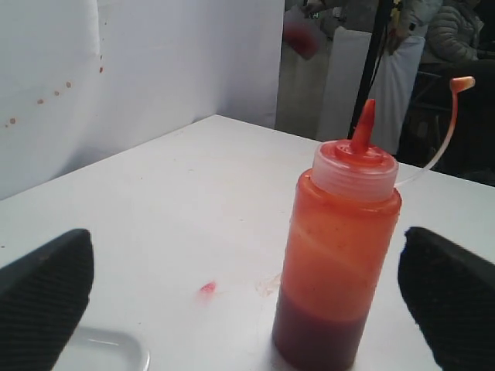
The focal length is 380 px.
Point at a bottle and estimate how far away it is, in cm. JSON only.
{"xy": [338, 254], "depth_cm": 25.4}
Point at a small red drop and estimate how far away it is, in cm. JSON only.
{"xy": [206, 289], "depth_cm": 37.9}
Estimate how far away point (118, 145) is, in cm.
64.9
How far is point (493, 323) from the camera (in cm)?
7.7
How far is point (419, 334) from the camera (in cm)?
34.5
